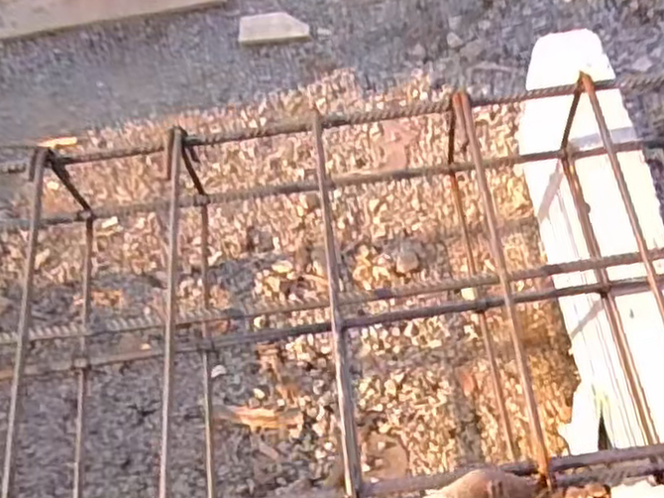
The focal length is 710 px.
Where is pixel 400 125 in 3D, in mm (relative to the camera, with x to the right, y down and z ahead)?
(96, -168, 975)

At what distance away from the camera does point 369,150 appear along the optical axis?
964mm

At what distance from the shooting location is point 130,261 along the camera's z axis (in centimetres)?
91.9

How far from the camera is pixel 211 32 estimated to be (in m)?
1.06

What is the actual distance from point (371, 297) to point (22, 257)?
45.9cm

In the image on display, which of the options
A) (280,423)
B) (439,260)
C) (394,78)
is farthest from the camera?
(394,78)

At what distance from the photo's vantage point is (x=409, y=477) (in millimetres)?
766

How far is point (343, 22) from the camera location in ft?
3.49

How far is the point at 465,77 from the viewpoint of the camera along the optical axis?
3.261 feet

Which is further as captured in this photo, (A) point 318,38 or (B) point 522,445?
(A) point 318,38

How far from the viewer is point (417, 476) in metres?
0.77

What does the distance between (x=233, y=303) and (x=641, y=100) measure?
617 mm

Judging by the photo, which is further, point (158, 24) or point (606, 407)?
point (158, 24)

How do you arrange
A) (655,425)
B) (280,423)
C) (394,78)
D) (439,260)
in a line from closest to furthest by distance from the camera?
(655,425), (280,423), (439,260), (394,78)

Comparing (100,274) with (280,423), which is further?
(100,274)

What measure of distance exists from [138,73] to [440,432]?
2.150 feet

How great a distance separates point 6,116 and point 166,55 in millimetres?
236

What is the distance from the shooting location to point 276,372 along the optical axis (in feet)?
2.75

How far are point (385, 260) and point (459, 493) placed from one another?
47.1 centimetres

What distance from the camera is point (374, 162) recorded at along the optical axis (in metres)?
0.95

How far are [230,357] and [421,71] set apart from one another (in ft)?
1.58

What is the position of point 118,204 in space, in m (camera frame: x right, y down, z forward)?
(-0.279, -0.056, 0.950)

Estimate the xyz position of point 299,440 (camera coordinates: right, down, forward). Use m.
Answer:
(-0.036, 0.219, 0.796)
